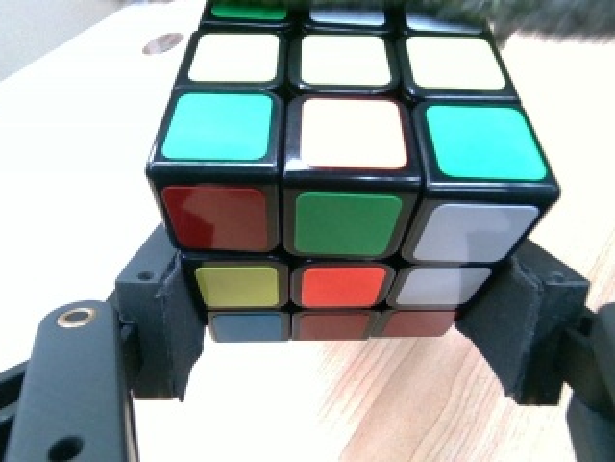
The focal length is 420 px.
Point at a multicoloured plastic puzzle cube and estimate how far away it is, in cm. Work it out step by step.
Pixel: (352, 179)
Endpoints: (147, 172), (550, 172)
Apparent size = 550 - 147 = 403 px
Physical size ≈ 5.4 cm
Depth = focal length × physical size / apparent size = 420 × 5.4 / 403 = 5.6 cm
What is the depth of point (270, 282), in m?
0.077
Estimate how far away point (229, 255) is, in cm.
7.1
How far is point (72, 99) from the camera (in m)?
0.404
